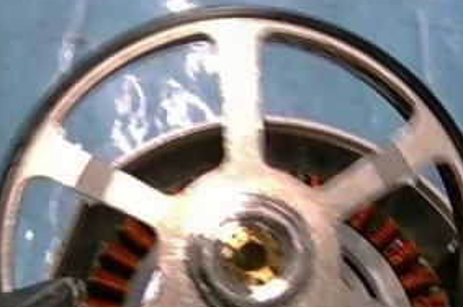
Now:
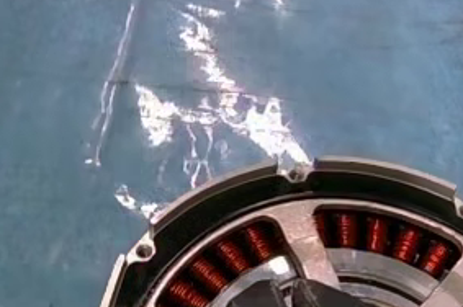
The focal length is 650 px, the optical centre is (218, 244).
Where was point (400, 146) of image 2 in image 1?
[339, 104]
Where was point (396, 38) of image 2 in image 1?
out of view
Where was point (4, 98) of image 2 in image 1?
out of view
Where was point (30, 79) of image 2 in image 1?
out of view
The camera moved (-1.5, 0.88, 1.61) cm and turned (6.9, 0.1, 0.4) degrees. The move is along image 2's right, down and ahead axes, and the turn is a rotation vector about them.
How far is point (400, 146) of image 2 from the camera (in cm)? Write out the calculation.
Same point in image 1: (339, 104)
Lens distortion: small
Corrected for the turn = (339, 104) rotated by (-6.9, -0.1, -0.4) degrees = (335, 183)
Parallax in x = 335 - 400 = -65 px
Pixels from centre = 335 - 218 = 117 px
Depth = (focal length · move right - pixels from centre · move ahead) / parallax = (650 · (-1.5) - 117 · 1.61) / (-65) = (-975 - 188.37) / (-65) = -1163.37 / (-65) = 17.9 cm
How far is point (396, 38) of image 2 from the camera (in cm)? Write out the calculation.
Same point in image 1: out of view, so can't triangulate
Depth ≈ 20.1 cm
